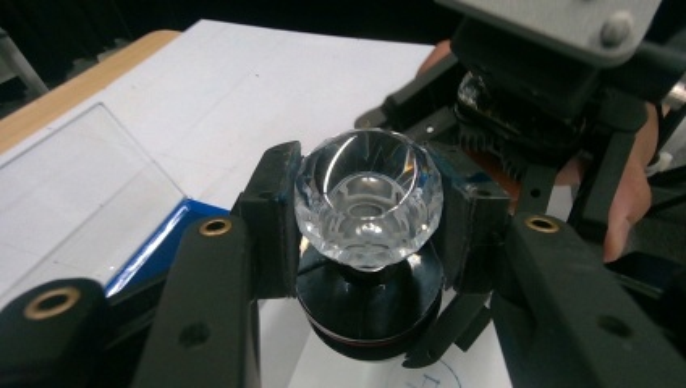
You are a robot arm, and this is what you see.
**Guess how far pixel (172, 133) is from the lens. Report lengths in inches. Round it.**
13

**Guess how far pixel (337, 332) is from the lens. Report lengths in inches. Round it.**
4

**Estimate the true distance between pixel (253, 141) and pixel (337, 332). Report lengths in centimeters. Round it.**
26

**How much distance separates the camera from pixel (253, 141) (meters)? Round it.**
0.33

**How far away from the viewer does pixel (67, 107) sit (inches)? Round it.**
16

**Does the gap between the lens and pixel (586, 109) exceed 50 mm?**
Yes.

